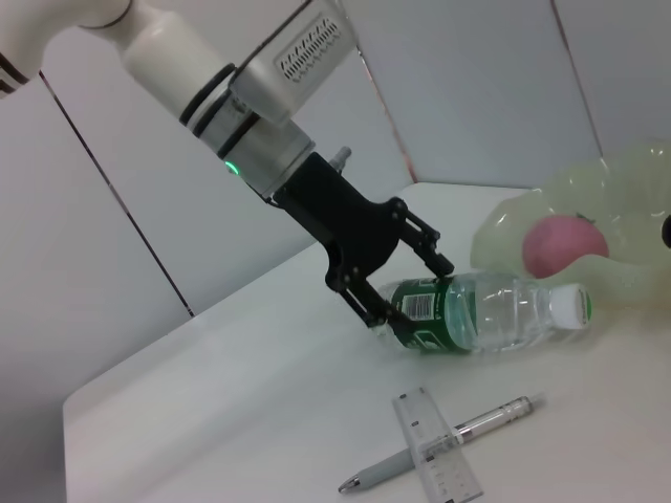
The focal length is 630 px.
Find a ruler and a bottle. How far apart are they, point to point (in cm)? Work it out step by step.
Ruler: pixel (444, 468), depth ≈ 40.8 cm
Bottle: pixel (480, 311), depth ≈ 47.9 cm
Gap across the image ≈ 10.2 cm
Depth gap = 47.9 - 40.8 = 7.1 cm
Straight-line distance = √(gap across the image² + depth gap²) = √(10.2² + 7.1²) = 12.4 cm
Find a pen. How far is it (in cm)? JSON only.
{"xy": [520, 408], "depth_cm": 41.7}
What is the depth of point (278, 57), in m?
0.377
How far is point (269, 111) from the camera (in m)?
0.387
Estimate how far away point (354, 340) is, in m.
0.619
